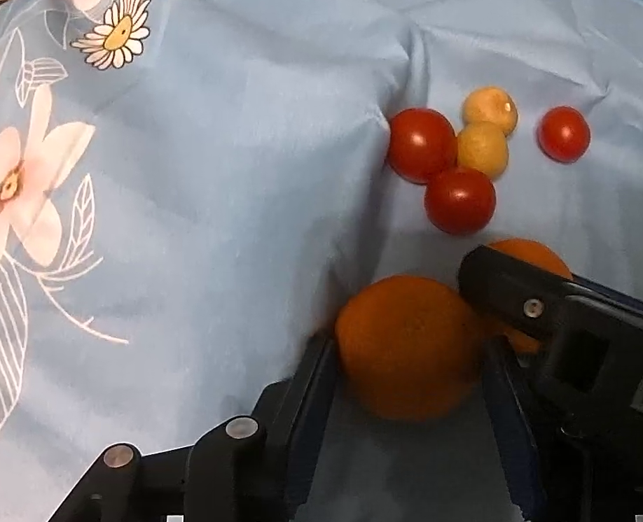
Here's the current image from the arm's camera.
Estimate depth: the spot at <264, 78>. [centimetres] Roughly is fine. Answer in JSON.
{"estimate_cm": 17}

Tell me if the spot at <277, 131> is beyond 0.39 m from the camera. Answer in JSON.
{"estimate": false}

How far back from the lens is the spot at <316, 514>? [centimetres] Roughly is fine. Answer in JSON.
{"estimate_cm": 12}

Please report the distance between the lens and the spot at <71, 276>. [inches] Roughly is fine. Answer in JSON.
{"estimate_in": 6}

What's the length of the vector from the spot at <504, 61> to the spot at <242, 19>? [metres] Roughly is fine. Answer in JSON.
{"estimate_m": 0.13}

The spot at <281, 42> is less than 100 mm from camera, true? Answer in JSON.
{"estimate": false}

